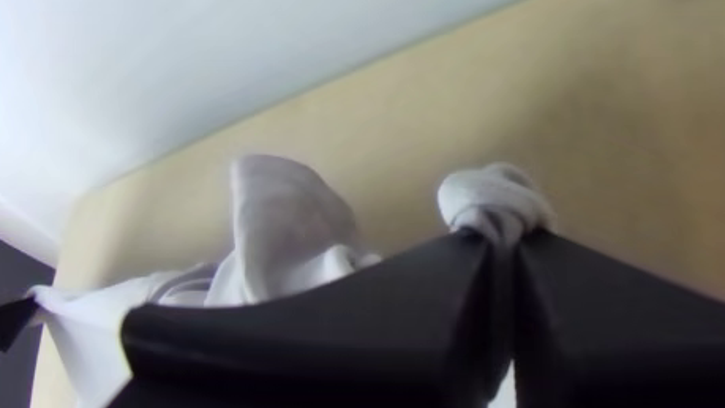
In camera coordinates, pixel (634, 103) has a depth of 21.3 centimetres.
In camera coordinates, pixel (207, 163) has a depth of 48.2 centimetres.
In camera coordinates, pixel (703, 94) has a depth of 19.0 centimetres.
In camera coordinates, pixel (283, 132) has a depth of 41.0 centimetres.
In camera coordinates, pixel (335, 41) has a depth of 39.5 centimetres.
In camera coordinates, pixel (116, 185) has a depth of 65.4 centimetres.
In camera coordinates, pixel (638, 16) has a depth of 22.7 centimetres.
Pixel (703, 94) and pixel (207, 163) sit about 40.7 centimetres from each other.
